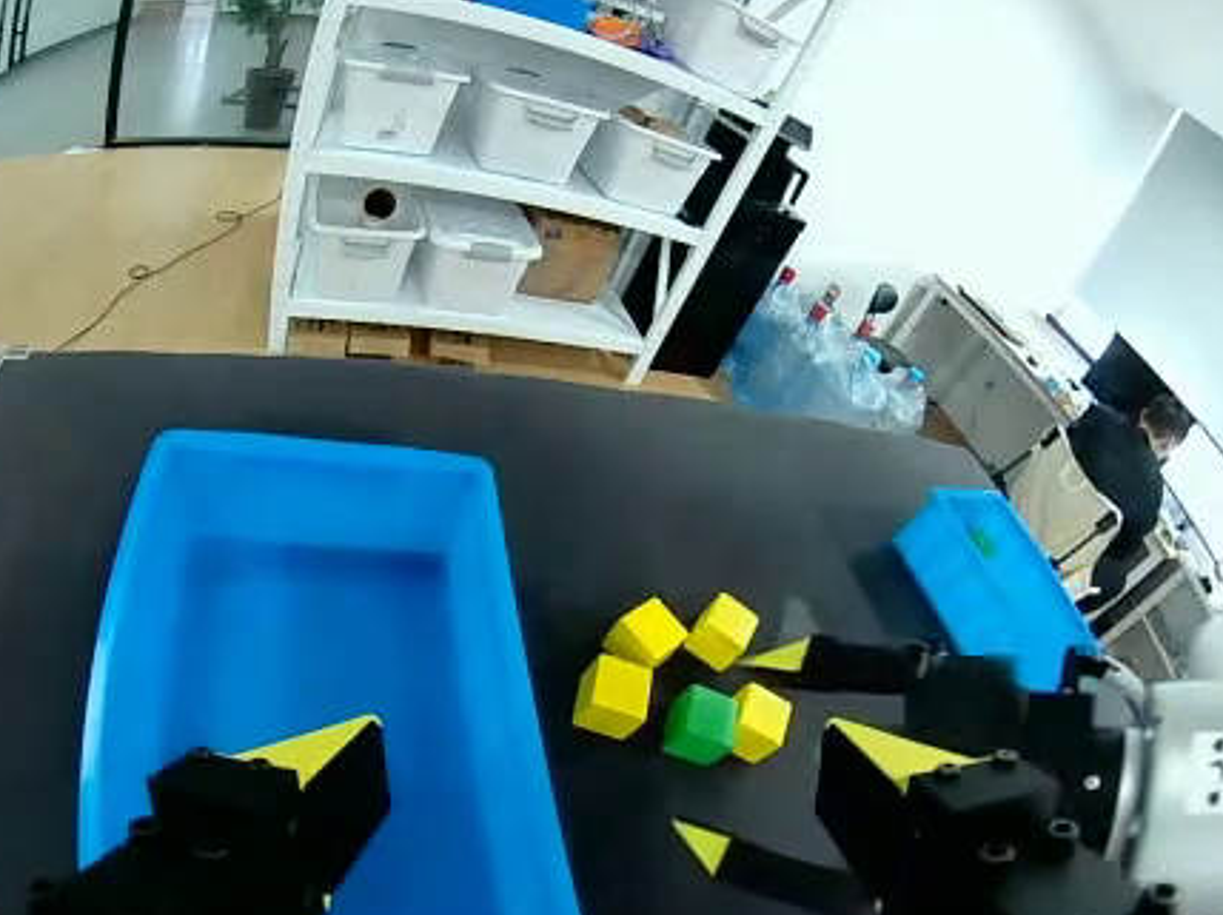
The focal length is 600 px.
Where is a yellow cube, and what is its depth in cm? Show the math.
Pixel: (614, 688)
Edges: (580, 686), (648, 709)
Span in pixels = √((648 - 580)² + (709 - 686)²) = 72 px
Physical span ≈ 3.6 cm
Depth = focal length · physical span / span in pixels = 600 · 3.6 / 72 = 30.0 cm
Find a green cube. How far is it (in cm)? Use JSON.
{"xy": [702, 716], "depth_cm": 29.8}
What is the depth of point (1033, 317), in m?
2.659
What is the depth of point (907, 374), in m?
1.825
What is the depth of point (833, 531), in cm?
51.2
